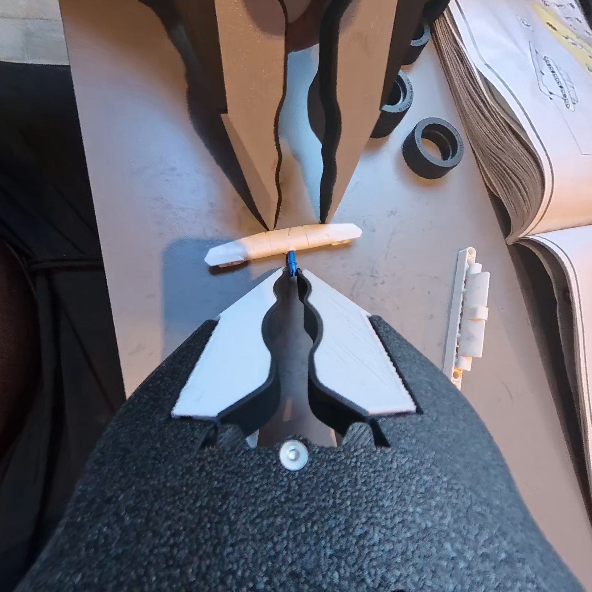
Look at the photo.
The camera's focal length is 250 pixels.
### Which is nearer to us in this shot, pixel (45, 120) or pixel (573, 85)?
pixel (573, 85)

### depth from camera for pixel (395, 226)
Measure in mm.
178

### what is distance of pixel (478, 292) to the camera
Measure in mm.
160

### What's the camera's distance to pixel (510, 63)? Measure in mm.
193

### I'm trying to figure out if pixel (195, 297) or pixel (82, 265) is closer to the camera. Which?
pixel (195, 297)

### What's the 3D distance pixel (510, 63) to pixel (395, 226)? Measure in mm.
163

